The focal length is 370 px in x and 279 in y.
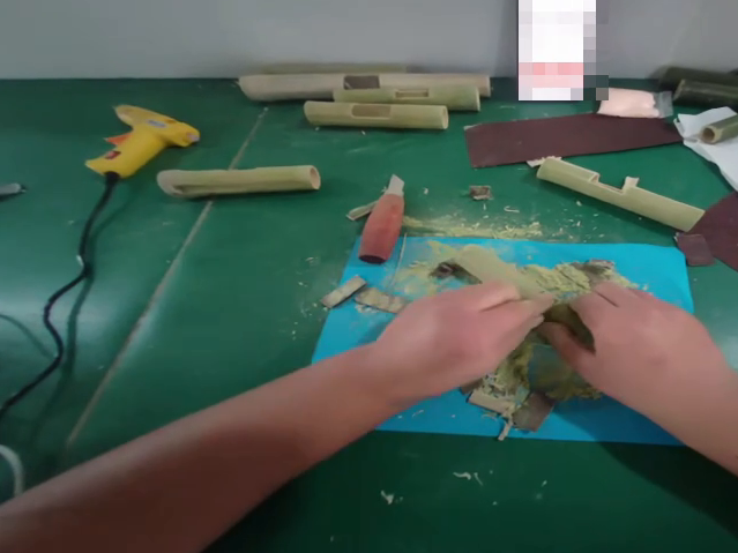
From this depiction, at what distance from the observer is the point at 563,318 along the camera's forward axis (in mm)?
233

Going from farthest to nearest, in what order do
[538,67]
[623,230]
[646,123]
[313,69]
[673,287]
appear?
[313,69]
[538,67]
[646,123]
[623,230]
[673,287]

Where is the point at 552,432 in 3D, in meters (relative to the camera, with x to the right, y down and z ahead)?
(0.118, 0.142, 0.221)

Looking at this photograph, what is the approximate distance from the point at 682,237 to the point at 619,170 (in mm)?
119

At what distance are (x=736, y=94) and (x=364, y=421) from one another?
0.559 meters

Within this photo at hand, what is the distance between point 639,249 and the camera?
0.264 m

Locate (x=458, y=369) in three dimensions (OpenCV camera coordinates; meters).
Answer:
(0.049, 0.072, 0.211)

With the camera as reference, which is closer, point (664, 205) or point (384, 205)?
point (664, 205)

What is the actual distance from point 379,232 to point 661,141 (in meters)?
0.326

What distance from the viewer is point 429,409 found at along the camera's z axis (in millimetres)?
263

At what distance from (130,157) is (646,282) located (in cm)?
54.1

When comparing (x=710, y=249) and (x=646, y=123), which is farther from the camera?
(x=646, y=123)

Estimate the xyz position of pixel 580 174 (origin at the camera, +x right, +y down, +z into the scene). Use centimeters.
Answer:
(18.7, -12.9, 30.2)

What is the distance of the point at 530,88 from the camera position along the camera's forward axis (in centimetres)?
38.9

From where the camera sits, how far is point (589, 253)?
278mm

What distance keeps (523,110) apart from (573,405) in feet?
1.400

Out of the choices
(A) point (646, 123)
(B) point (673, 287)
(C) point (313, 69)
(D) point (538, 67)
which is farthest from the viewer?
(C) point (313, 69)

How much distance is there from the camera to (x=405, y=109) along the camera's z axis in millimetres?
416

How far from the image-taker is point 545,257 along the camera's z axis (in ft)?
0.961

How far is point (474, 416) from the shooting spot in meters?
0.247

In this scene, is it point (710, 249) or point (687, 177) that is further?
point (687, 177)

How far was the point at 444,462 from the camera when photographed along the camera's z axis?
0.786 feet

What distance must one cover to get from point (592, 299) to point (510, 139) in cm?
28.7
